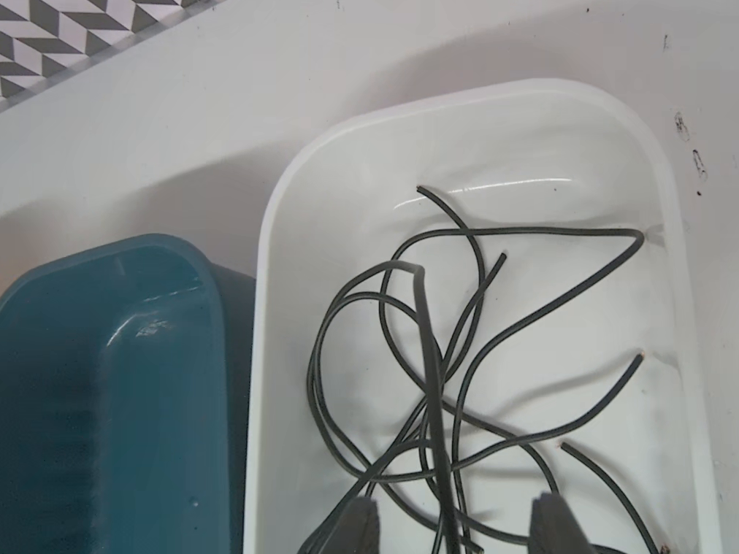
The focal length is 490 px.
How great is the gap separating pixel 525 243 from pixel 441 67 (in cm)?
11.2

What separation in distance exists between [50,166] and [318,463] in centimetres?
35.6

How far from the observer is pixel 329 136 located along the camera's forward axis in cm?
20.8

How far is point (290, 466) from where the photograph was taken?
8.34 inches

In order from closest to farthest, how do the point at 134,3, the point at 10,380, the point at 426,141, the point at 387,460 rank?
the point at 426,141 < the point at 387,460 < the point at 10,380 < the point at 134,3

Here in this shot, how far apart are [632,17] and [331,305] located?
19.7 centimetres

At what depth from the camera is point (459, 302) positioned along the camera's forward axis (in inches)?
8.92

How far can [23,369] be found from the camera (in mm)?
309

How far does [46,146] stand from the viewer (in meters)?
0.45

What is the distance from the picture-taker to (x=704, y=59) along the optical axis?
0.642 feet

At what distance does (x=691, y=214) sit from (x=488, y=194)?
3.40 inches

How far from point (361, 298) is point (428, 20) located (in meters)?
0.16

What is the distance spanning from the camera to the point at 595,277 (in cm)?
19.7

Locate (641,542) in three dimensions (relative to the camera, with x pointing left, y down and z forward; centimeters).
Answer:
(-10.5, 9.6, 18.1)

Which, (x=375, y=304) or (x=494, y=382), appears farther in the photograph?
(x=375, y=304)

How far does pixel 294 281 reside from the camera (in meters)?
0.23

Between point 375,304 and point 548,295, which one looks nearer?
point 548,295

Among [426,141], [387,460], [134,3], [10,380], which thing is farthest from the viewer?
[134,3]

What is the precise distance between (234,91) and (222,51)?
0.136 ft

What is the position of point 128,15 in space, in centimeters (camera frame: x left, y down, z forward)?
(17.8, -18.6, 38.4)

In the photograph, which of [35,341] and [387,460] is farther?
[35,341]

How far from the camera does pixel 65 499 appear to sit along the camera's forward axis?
314mm

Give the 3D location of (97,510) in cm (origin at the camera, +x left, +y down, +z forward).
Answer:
(15.8, 12.9, 32.2)
